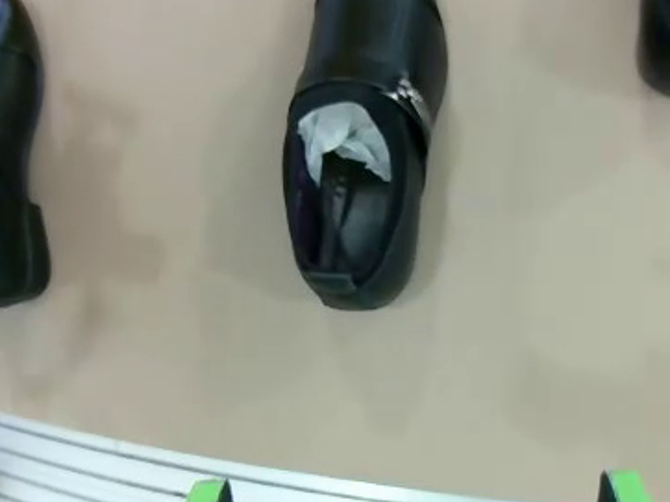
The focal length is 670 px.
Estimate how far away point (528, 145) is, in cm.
43.6
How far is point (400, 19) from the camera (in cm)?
39.0
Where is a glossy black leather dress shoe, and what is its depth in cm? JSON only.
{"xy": [376, 45], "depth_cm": 37.7}
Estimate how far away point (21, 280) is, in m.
0.454
